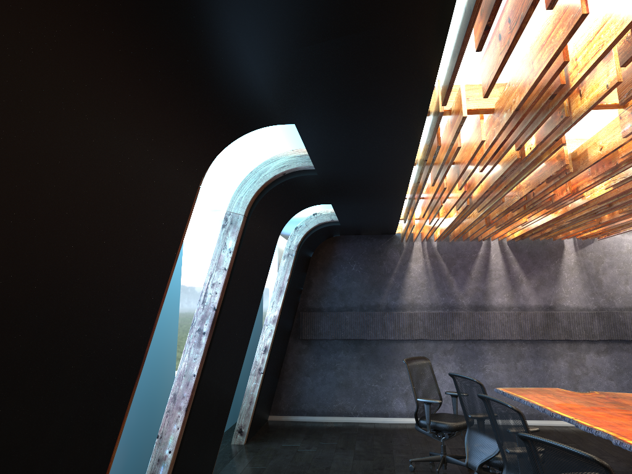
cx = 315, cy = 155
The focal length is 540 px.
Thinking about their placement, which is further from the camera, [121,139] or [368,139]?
[368,139]

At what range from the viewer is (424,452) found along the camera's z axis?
23.1 feet

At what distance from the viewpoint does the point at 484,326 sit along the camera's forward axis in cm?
906

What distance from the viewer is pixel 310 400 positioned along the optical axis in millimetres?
9067

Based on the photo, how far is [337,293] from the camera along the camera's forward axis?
948 cm

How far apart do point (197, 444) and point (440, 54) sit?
4.33 meters

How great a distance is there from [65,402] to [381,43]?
2.27m

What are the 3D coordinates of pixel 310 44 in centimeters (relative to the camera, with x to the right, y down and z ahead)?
(-2, -53, 256)

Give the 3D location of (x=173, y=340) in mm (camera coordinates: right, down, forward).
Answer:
(-1654, 2146, 6294)

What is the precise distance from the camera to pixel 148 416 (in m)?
5.54

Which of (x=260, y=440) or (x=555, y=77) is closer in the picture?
(x=555, y=77)

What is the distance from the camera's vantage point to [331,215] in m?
8.19

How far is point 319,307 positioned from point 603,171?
6015 millimetres

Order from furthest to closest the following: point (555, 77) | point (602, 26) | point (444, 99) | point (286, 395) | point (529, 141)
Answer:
point (286, 395)
point (529, 141)
point (444, 99)
point (555, 77)
point (602, 26)

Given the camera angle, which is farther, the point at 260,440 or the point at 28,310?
the point at 260,440

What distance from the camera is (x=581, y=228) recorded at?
7983 millimetres

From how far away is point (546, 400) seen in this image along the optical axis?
6.07 meters

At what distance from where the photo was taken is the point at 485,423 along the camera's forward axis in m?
4.91

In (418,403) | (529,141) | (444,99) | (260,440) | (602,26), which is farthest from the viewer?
(260,440)

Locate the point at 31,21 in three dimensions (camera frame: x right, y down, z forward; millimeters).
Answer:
(-938, -444, 1786)

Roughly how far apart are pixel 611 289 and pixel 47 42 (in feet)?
31.5

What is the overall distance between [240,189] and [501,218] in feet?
11.8

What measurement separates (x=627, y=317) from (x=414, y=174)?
20.1 feet
